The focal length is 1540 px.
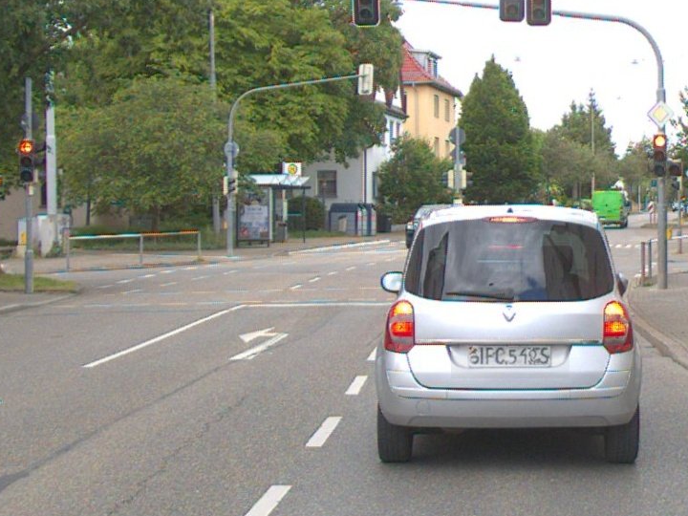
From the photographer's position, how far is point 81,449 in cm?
1045

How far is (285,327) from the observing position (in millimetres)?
21508

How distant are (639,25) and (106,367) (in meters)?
17.0

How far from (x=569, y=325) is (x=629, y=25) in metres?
22.5

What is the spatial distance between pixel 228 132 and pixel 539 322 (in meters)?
53.0

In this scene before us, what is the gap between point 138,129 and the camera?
60964 mm

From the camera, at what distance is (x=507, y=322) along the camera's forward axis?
9048 millimetres

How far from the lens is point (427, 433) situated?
9.66 meters

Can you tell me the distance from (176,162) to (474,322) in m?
50.8

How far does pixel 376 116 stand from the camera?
79404 millimetres

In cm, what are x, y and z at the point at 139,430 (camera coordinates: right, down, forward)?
(-143, 116, 1131)

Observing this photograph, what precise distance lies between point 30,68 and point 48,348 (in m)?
17.7

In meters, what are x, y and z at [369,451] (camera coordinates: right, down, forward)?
(0.17, 1.21, 10.23)

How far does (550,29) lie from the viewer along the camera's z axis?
30.7 meters

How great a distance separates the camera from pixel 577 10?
3057cm

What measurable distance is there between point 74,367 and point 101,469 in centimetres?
737

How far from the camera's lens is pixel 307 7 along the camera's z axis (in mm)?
77238

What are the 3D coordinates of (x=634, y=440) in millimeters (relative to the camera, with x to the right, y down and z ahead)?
(1749, 1060, 9247)
